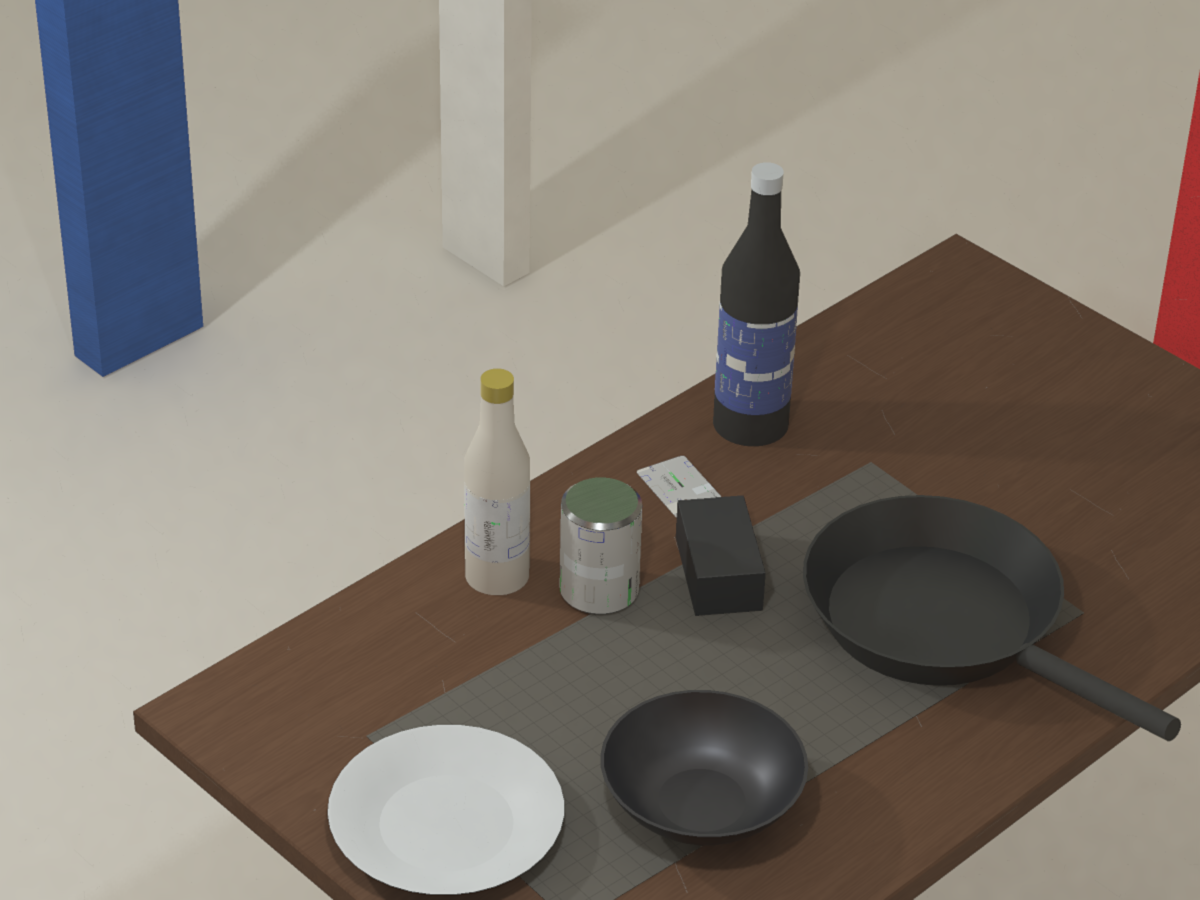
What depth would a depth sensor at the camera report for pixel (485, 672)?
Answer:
2.69 m
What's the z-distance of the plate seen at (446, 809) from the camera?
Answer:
2.55 m
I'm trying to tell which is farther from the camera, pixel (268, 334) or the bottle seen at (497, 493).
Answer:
Pixel (268, 334)
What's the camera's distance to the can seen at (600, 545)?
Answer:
2.70 m
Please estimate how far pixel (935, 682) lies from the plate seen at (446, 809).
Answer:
0.46 m
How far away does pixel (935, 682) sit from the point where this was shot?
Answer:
2.69 m
